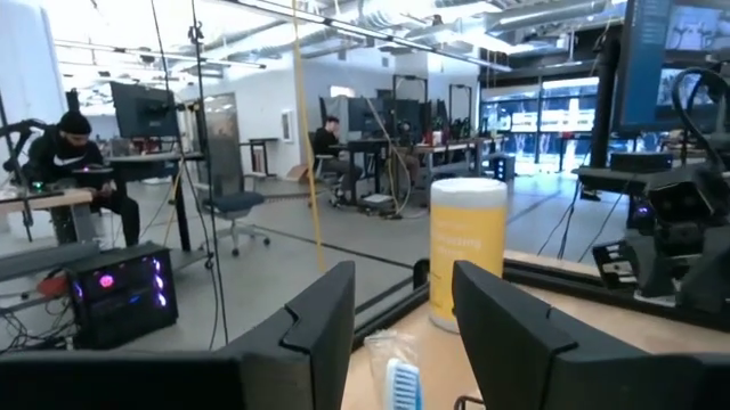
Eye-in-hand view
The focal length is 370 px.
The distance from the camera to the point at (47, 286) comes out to 2.10 metres.
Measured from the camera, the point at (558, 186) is 5.07 metres away.
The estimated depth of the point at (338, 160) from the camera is 5.07 metres.
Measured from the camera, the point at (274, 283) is 2.83 metres away.
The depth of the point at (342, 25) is 4.70 metres.
